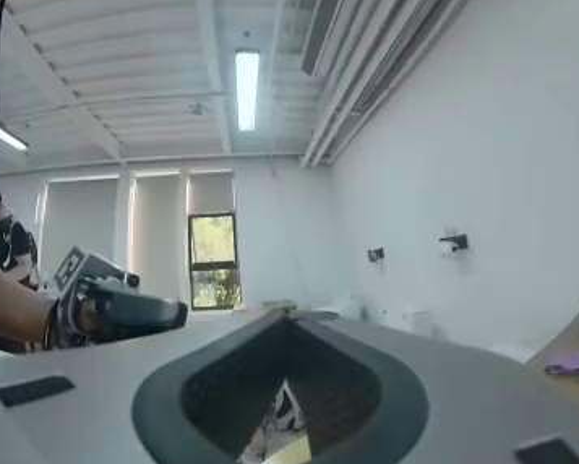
deeper object, the point at <127, 174> vs the point at <229, 57>: the point at <127, 174>
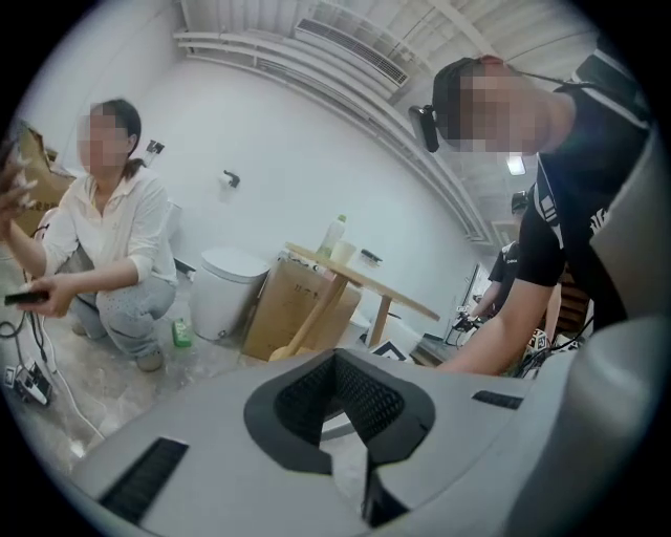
deeper object, the point at <413, 250> vs the point at <295, 344>: the point at <413, 250>
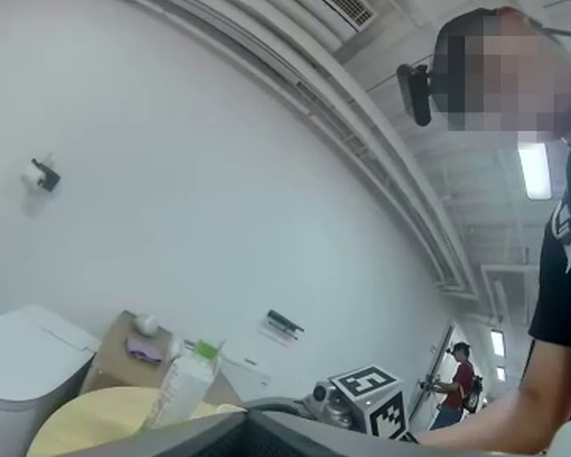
deeper object, the point at <78, 342> vs the point at <239, 119>: the point at <239, 119>
